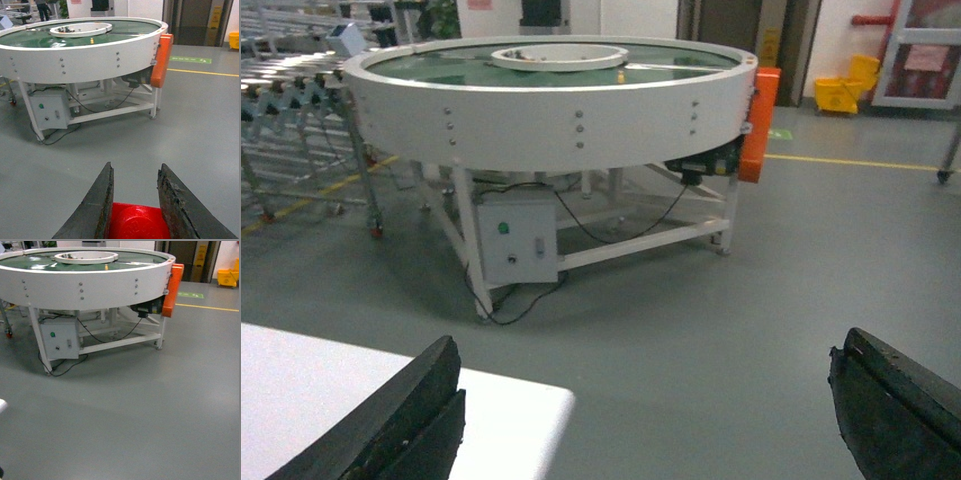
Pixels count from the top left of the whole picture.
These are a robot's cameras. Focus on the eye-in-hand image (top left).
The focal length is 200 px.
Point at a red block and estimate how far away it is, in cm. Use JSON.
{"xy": [136, 223], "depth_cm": 8.1}
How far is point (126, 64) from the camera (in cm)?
145.8
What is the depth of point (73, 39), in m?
1.698
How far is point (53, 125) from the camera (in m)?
1.703
